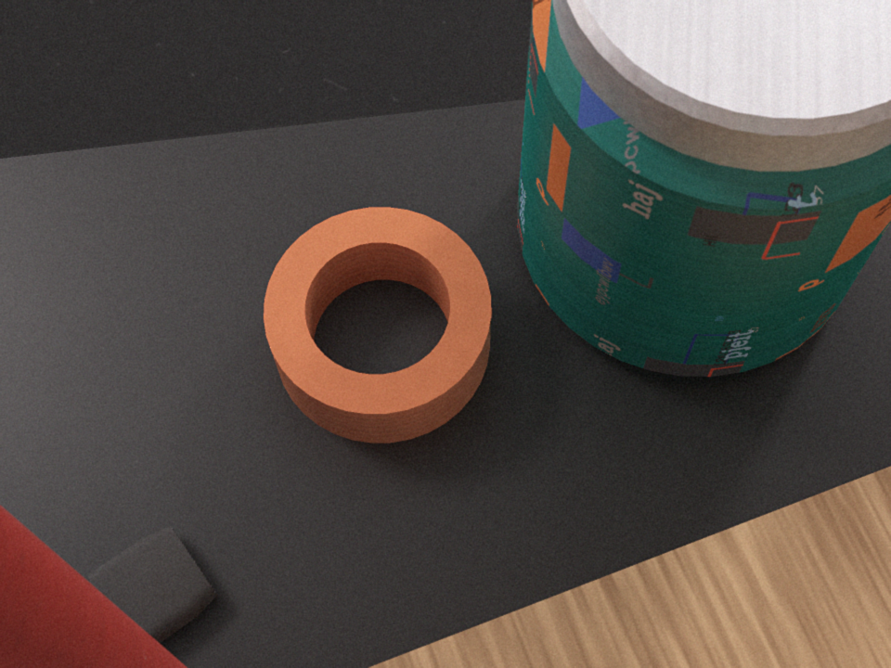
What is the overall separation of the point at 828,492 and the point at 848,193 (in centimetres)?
7.9

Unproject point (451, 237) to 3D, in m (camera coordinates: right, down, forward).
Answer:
(0.001, -0.022, 0.295)

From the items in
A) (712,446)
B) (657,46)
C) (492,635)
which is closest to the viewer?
(657,46)

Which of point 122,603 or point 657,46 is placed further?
point 122,603

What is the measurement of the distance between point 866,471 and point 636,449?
0.051 metres

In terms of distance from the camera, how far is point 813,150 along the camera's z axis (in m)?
0.213

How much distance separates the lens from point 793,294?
26.0 cm

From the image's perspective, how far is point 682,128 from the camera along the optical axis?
0.215 meters

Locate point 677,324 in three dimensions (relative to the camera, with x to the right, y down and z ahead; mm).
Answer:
(48, -2, 271)

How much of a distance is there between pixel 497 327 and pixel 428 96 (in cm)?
80.3

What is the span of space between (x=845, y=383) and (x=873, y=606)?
0.180 feet

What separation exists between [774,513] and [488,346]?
0.072 metres

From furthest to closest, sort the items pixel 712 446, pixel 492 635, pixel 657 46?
pixel 712 446 > pixel 492 635 > pixel 657 46

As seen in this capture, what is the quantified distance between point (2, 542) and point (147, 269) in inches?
7.56

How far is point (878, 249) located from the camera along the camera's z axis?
0.314m

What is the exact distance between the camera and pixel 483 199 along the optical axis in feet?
1.052

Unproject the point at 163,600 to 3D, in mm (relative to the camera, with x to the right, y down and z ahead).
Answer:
(-59, 56, 274)

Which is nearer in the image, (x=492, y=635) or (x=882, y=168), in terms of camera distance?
(x=882, y=168)

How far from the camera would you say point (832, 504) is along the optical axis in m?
0.276

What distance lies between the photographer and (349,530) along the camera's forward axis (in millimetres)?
288

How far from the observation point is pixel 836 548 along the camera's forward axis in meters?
0.273

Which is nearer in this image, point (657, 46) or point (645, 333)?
point (657, 46)

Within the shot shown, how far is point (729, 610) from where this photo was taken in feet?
0.878
